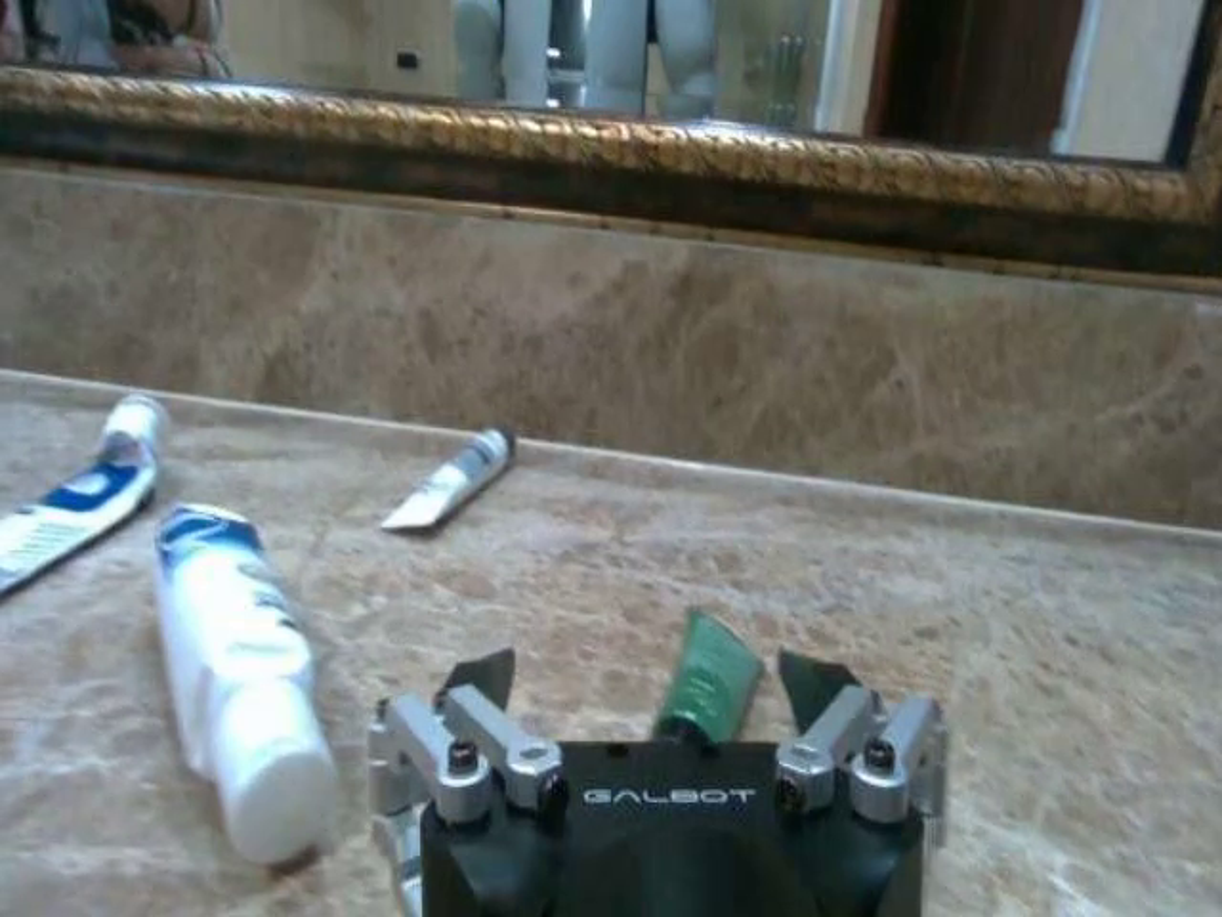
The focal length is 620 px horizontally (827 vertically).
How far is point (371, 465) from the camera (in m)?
0.42
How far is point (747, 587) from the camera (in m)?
0.32
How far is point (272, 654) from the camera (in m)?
0.19
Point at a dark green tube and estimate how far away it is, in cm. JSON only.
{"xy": [711, 673], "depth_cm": 23.3}
